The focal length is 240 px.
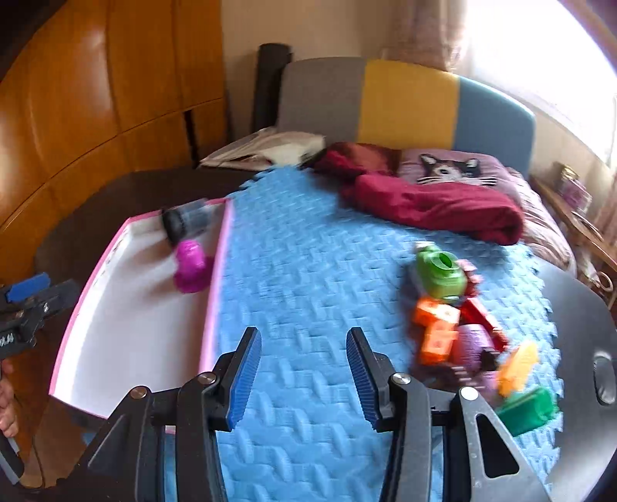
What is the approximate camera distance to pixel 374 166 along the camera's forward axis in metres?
0.575

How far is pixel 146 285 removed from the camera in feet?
0.790

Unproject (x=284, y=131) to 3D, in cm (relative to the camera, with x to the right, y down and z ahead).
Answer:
(-8.5, -62.0, 93.2)

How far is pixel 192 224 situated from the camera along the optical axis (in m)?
0.283

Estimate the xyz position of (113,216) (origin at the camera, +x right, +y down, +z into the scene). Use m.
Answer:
(-0.456, -0.127, 0.421)

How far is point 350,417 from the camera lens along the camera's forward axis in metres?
0.152

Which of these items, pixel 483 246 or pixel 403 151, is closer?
pixel 483 246

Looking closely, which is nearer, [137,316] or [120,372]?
[120,372]

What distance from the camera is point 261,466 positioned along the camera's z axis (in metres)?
0.124

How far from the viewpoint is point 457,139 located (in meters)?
0.649

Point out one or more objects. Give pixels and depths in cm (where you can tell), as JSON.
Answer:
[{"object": "green block", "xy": [528, 409]}, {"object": "magenta toy", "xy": [191, 264], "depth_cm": 22.8}, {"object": "black-and-silver cylinder", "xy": [185, 222], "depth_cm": 27.6}, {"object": "cat-print pillow", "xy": [455, 166], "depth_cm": 57.9}, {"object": "maroon cloth", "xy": [435, 205], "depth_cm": 30.8}, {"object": "blue foam mat", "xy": [316, 270], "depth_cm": 25.9}]

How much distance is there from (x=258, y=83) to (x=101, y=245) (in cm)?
105.5

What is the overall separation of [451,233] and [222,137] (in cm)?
140.1

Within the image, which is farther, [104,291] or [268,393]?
[104,291]

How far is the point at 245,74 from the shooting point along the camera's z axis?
1.018 meters

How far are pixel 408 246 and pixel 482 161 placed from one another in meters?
0.597

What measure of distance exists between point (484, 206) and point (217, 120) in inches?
55.70

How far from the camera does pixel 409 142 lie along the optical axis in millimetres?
741
